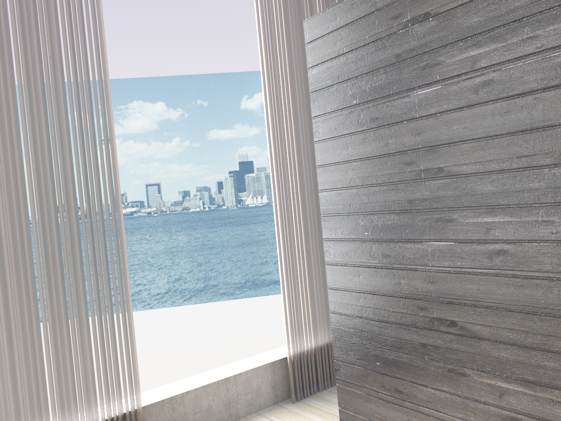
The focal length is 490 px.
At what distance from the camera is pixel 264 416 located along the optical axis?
280cm

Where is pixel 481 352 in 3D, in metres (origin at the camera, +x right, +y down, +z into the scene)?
(0.77, 0.55, 1.87)

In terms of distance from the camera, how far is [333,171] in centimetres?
242

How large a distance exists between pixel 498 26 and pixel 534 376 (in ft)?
4.07

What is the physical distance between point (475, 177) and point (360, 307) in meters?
0.87

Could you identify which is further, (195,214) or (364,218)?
(195,214)

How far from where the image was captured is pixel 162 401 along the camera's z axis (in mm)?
2519

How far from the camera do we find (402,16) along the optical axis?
6.64 feet

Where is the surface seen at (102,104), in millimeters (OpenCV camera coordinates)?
(-846, -502, 2313)

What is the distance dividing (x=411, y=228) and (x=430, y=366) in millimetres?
591

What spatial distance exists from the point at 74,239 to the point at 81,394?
2.35 feet

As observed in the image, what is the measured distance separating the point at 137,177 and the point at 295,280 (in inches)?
1154

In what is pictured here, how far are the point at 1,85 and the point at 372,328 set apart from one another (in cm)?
196

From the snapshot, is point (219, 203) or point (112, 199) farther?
point (219, 203)

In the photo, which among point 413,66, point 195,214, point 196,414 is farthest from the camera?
point 195,214

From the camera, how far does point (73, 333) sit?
219 cm

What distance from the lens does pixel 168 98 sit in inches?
1219

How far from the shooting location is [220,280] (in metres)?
31.5

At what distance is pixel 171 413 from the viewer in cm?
255

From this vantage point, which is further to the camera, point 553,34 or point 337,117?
point 337,117

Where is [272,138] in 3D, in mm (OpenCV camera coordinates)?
(-52, -438, 2974)

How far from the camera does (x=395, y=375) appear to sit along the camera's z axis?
2217mm

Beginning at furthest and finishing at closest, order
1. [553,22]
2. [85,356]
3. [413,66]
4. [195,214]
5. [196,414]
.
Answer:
[195,214] → [196,414] → [85,356] → [413,66] → [553,22]
